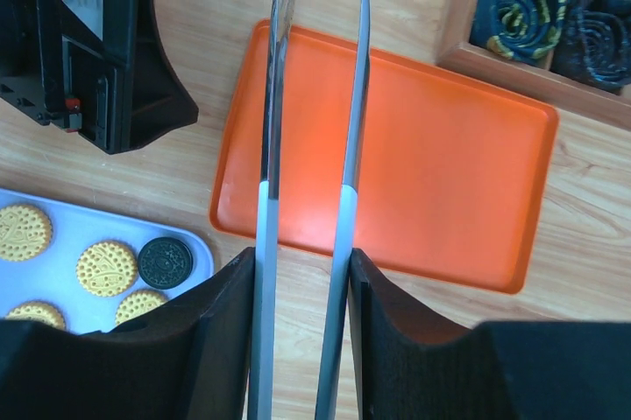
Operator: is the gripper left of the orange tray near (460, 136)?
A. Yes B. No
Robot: A.
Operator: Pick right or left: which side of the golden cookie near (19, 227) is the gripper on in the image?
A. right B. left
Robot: A.
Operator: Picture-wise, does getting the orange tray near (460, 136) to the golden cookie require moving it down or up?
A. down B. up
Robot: A.
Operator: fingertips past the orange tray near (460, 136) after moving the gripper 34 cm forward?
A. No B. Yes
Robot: B.
